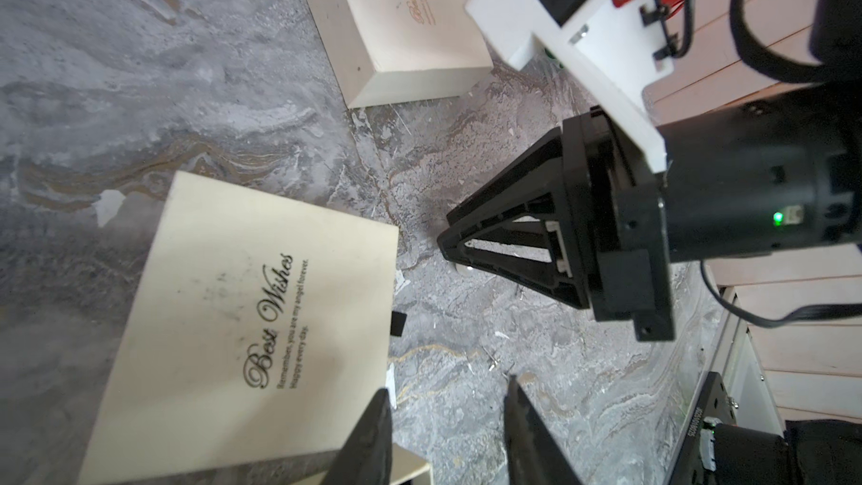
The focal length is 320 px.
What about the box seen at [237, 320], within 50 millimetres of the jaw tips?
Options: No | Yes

No

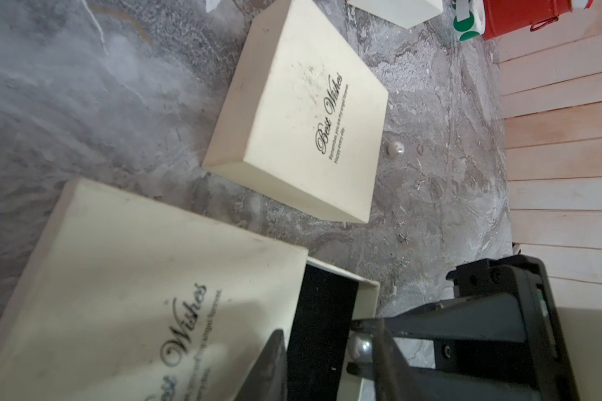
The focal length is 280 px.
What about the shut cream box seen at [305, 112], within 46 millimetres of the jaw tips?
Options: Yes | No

No

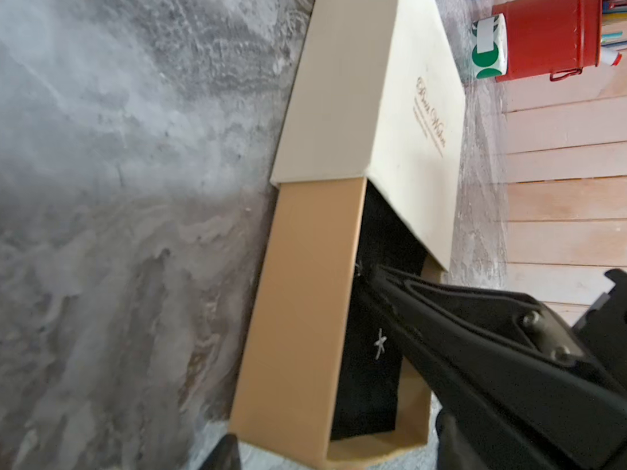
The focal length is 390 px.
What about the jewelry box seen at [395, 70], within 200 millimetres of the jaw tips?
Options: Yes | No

Yes

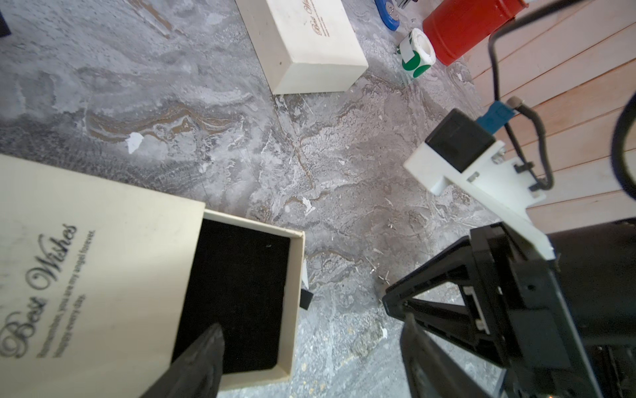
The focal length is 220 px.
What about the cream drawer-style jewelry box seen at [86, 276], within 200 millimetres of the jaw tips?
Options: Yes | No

Yes

